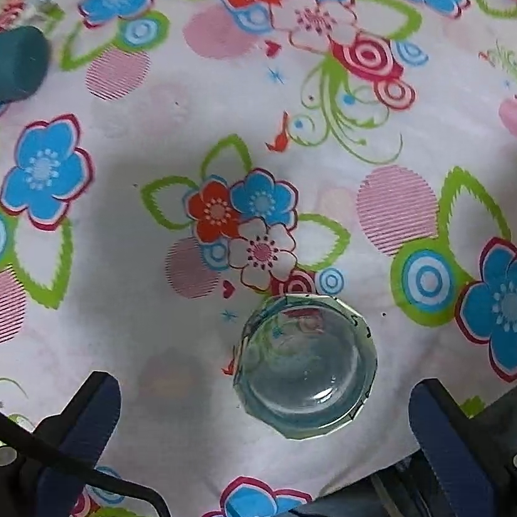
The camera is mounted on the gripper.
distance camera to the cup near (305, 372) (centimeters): 15.8
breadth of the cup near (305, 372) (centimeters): 5.9
